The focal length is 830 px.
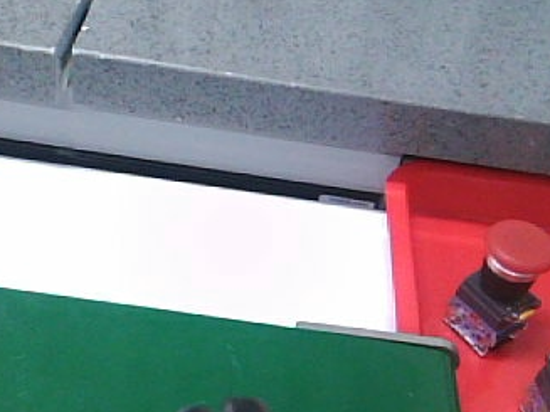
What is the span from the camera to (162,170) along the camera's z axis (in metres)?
0.570

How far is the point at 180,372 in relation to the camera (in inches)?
14.33

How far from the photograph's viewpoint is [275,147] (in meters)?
0.553

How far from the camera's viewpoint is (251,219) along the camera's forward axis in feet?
1.803

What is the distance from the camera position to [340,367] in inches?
14.99

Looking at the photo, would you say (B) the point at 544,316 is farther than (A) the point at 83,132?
No

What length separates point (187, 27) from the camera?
1.755 feet

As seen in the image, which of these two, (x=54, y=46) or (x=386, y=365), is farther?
(x=54, y=46)

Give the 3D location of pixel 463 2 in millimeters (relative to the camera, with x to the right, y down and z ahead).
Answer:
(133, -145, 614)

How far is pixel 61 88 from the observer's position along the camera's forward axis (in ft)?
1.680

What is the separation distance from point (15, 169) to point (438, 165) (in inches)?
11.01

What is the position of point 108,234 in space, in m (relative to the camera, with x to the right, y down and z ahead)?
(-0.106, 0.018, 0.520)

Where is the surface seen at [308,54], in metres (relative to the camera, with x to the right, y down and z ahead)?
(0.021, -0.095, 0.531)

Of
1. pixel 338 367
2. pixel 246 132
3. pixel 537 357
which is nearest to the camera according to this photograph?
pixel 338 367

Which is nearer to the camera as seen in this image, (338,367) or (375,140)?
(338,367)

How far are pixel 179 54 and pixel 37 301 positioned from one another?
0.197 m

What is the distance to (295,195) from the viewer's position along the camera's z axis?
57.9 cm

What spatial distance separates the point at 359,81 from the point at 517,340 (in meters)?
0.181

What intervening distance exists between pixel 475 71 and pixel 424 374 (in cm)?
23.5

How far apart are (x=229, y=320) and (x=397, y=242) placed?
0.156 metres

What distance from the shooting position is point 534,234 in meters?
0.456

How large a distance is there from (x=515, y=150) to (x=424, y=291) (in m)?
0.102

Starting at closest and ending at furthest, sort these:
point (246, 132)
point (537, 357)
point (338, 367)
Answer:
point (338, 367) < point (537, 357) < point (246, 132)
